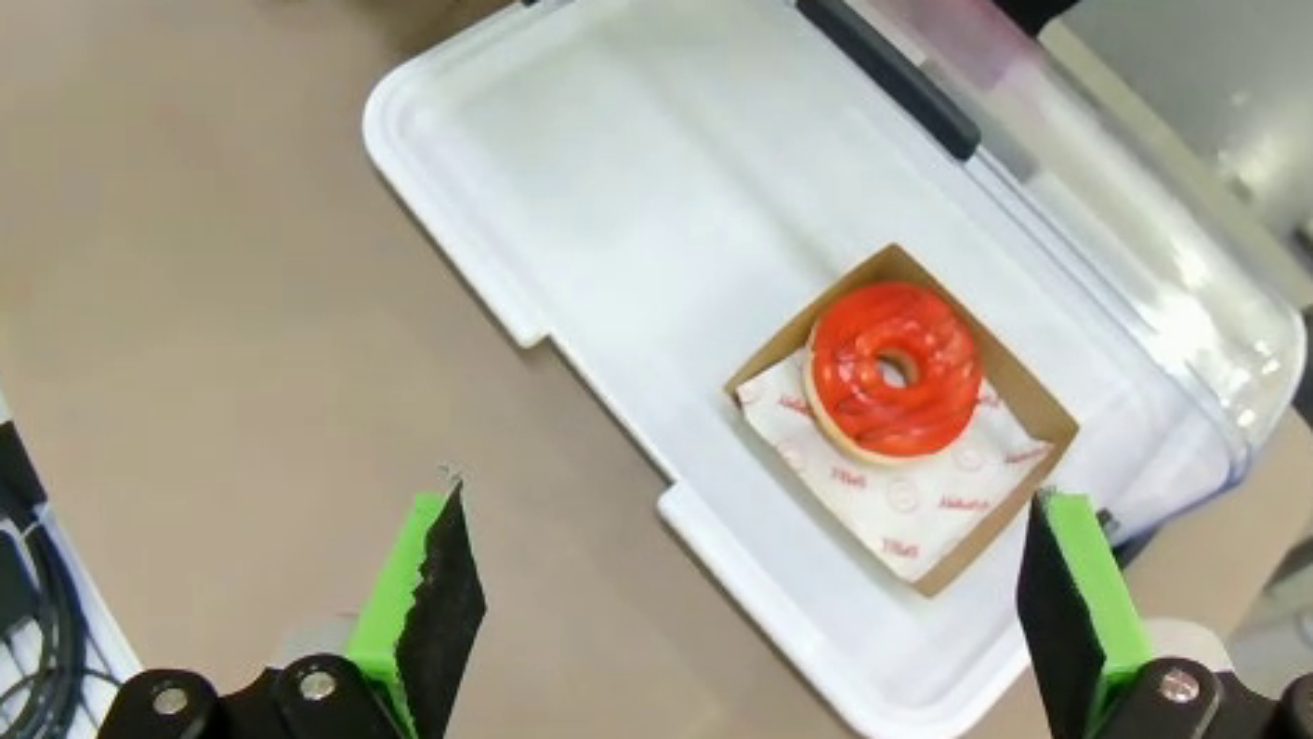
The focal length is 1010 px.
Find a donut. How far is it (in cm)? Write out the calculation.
Position in the image: (885, 422)
Opposite edges: (892, 283), (892, 461)
Size in the image = 461 - 283 = 178 px
Physical size ~ 9.2 cm
Depth = focal length * physical size / size in the image = 1010 * 9.2 / 178 = 52.2 cm
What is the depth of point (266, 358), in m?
0.481
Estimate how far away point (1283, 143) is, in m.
1.944
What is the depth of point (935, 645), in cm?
45.9
